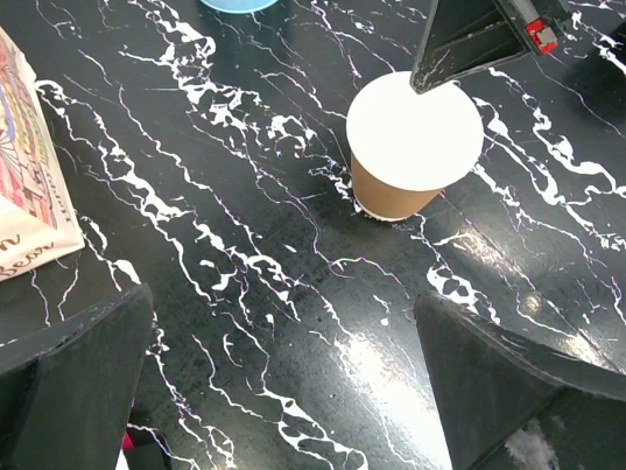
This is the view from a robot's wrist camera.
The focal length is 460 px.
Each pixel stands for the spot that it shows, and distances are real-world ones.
A straight line from point [434, 85] to point [316, 44] would be 7 in long.
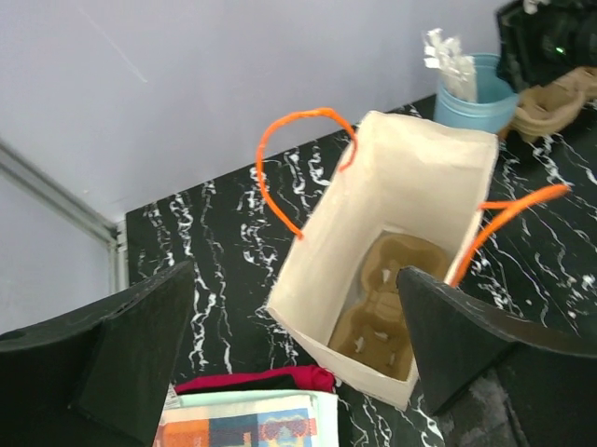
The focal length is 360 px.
A straight line from point [78, 276] to point [116, 260] would be 3 in long.
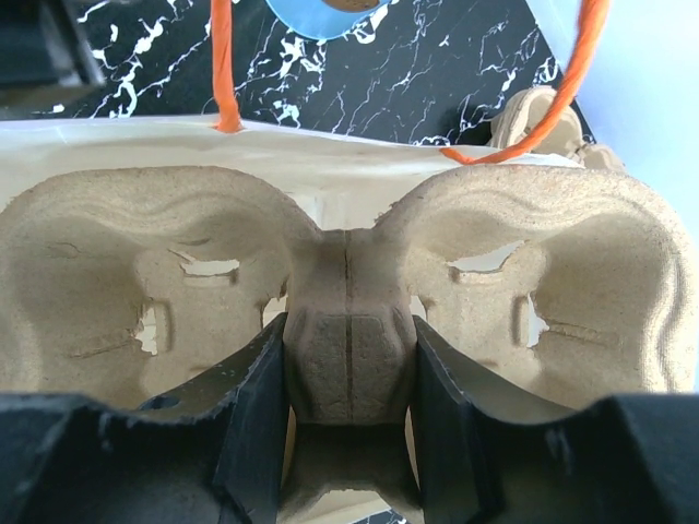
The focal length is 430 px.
A straight line from point [609, 141] to point [256, 207] would be 25 in long.
